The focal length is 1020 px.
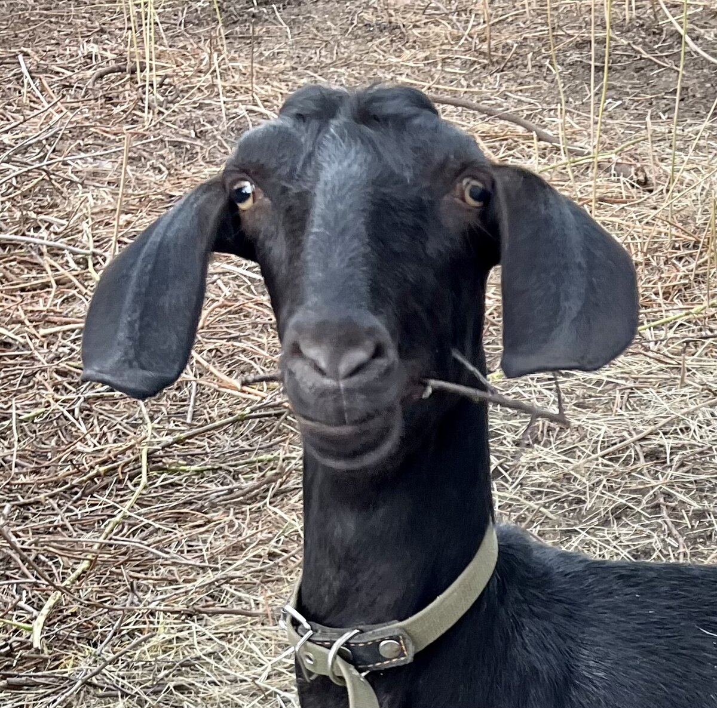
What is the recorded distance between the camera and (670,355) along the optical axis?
4547 millimetres

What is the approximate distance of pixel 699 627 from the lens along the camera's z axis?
2.29 m

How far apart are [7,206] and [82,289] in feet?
3.46

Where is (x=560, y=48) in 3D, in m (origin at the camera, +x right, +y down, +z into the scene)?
(1.49, -2.25, 7.54)

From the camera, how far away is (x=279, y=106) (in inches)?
260

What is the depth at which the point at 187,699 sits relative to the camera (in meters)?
3.15

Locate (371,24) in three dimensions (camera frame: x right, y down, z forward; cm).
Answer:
(10, -262, 813)

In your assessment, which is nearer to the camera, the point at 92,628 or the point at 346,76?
the point at 92,628

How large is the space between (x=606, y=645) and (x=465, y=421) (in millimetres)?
609

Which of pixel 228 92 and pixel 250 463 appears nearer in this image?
pixel 250 463

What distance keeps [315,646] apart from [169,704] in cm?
133

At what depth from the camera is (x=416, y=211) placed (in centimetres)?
179

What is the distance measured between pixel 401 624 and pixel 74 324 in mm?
3349

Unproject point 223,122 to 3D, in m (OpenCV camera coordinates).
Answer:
(-0.88, -1.51, 6.66)

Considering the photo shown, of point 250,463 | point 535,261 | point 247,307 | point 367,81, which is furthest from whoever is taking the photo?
point 367,81

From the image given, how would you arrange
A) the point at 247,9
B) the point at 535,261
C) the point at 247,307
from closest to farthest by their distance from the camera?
1. the point at 535,261
2. the point at 247,307
3. the point at 247,9

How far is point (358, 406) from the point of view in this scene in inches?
65.0

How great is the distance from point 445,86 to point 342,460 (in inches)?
221

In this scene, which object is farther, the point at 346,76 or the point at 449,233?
the point at 346,76

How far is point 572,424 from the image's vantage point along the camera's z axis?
408cm

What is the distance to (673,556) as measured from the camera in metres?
3.54

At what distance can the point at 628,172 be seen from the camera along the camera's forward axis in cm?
591

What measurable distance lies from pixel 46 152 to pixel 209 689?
13.8ft
